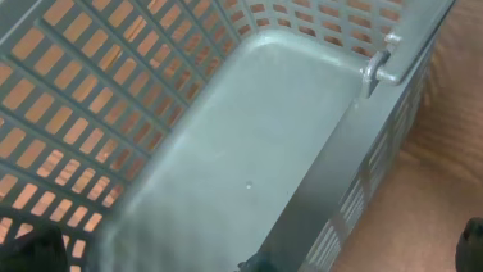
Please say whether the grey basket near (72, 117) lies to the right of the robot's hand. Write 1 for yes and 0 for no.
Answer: 0
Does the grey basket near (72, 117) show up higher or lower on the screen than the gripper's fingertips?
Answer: The grey basket near (72, 117) is higher in the photo.
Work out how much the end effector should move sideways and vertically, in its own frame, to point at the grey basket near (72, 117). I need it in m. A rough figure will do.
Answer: It's 0.17 meters left and 0.12 meters down.
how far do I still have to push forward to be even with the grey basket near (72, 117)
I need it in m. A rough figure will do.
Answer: Around 0.26 meters to go.
